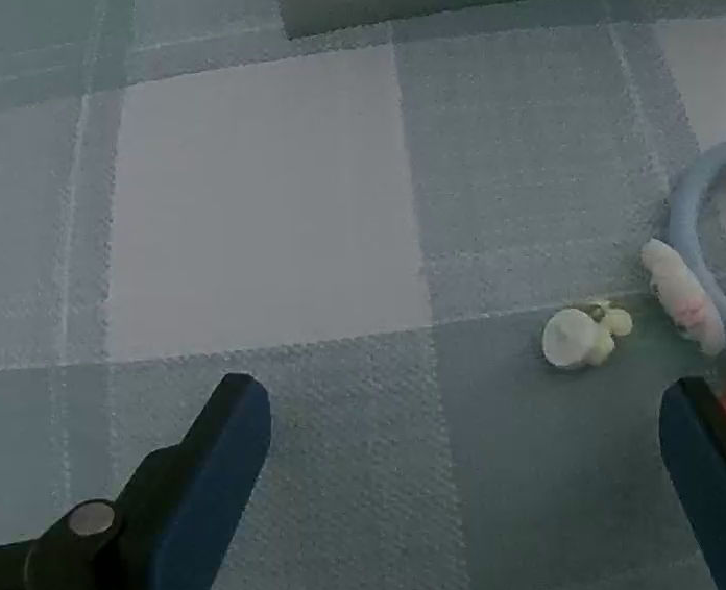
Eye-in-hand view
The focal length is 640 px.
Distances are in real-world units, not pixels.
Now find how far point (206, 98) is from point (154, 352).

0.065 metres

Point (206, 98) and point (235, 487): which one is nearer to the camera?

Point (235, 487)

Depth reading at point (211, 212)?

0.146 metres

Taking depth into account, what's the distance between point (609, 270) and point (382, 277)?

0.049 metres

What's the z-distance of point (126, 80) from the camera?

0.160 metres

